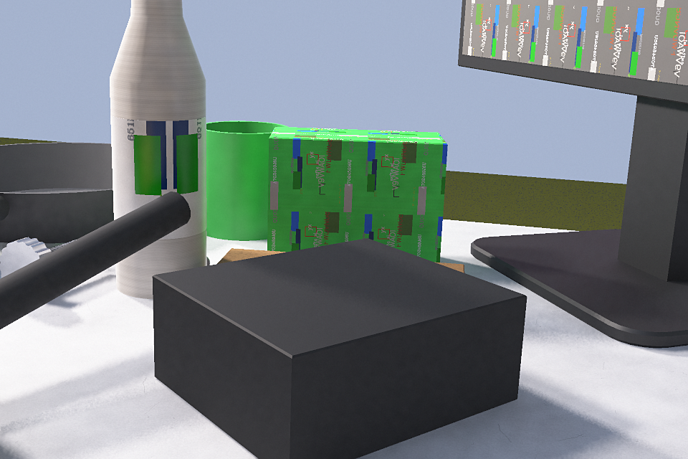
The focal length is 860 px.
How far into the scene is the mug @ (237, 179), counting from the camera (cm)? 68.2 centimeters
For this image, determine the depth of the box @ (335, 347). In cm, please. 34.4 centimeters
Between the surface at (165, 46) and the surface at (118, 372), what's closest to the camera? The surface at (118, 372)
Work out how far the surface at (461, 371) is from the camera's viewpoint. In cm, please. 39.6 centimeters
